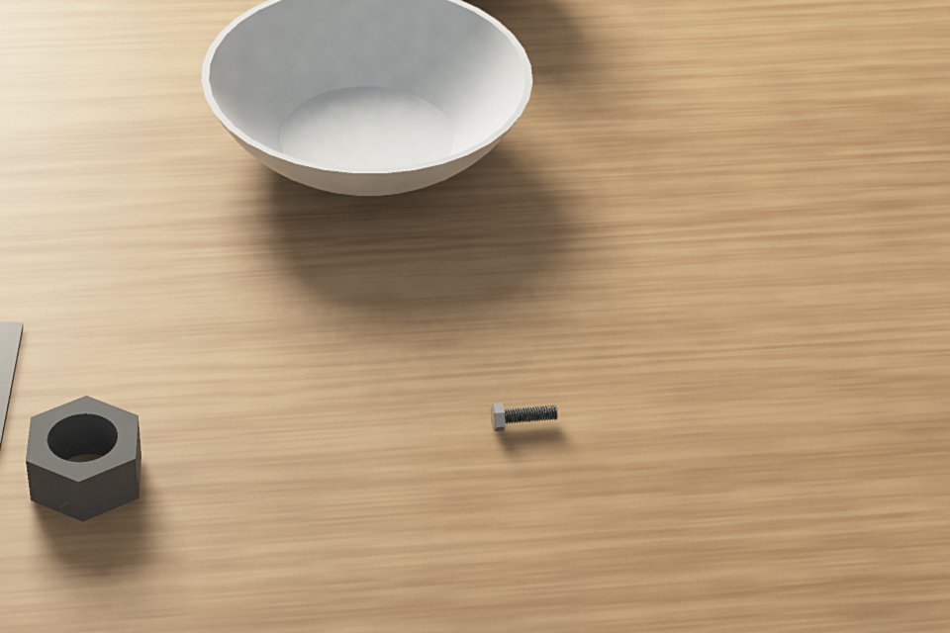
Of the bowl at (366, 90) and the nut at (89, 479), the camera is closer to the nut.
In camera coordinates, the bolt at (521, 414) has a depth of 0.86 m.
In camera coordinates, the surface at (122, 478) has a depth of 0.82 m.
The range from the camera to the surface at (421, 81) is 1.02 m.
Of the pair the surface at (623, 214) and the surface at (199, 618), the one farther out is the surface at (623, 214).
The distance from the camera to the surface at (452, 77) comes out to 1.01 m.
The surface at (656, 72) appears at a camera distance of 1.04 m.
